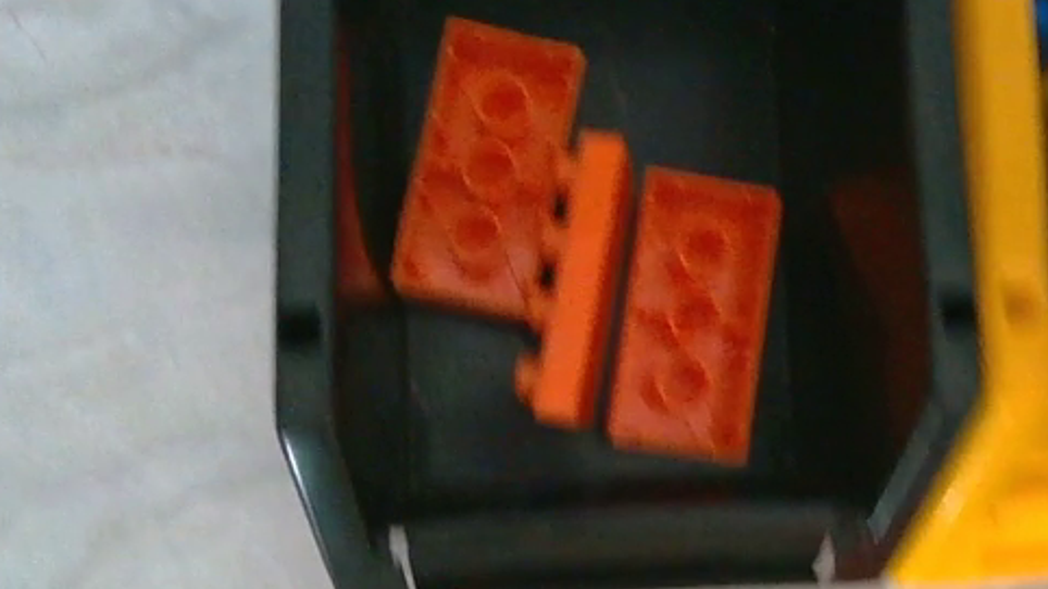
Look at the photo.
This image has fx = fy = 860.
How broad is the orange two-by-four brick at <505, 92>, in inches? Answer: The real-world width of the orange two-by-four brick at <505, 92> is close to 1.3 inches.
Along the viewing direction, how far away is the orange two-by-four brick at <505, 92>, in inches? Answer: Looking through the camera, the orange two-by-four brick at <505, 92> is about 7.8 inches away.
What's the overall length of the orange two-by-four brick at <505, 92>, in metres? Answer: The span of the orange two-by-four brick at <505, 92> along its longest direction is 0.065 metres.
